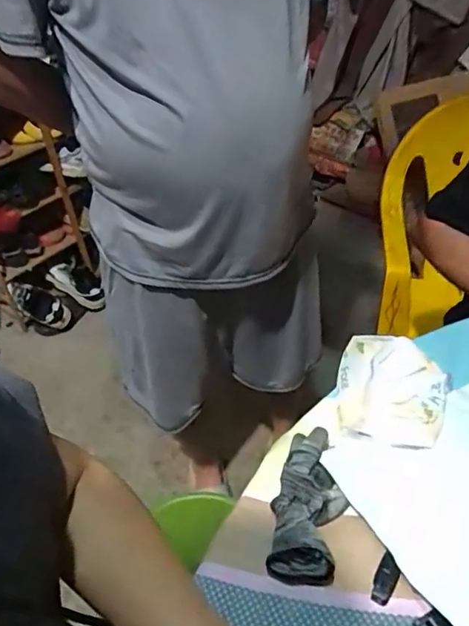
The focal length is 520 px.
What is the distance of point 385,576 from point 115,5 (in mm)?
657

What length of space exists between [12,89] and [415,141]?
3.486ft

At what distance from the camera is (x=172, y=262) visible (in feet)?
2.51

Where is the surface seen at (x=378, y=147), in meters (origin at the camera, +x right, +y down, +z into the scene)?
(0.758, -0.871, 2.721)

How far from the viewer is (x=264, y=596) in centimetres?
46.0

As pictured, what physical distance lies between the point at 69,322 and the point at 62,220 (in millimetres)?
407

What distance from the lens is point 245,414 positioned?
1574 millimetres

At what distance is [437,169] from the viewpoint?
1.38 metres

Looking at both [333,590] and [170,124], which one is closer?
[333,590]

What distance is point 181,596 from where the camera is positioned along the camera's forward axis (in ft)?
1.14

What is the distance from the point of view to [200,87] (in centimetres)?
59.3

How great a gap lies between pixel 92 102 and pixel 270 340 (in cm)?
56.0

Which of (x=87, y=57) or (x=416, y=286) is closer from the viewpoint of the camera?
(x=87, y=57)

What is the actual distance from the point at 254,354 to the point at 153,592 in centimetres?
73.5

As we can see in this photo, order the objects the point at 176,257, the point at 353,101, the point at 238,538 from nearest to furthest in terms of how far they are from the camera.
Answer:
the point at 238,538
the point at 176,257
the point at 353,101

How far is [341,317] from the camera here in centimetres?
200.5

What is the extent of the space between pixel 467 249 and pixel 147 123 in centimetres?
49.2

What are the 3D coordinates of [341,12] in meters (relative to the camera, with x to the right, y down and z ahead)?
(0.498, -1.397, 2.393)

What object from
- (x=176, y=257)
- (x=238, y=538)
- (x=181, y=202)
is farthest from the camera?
(x=176, y=257)

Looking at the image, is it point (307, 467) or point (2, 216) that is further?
point (2, 216)

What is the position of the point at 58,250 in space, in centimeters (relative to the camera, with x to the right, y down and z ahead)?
(-69.8, -24.8, 201.5)

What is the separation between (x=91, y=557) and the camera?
1.207 ft

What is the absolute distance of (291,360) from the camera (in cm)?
106.5
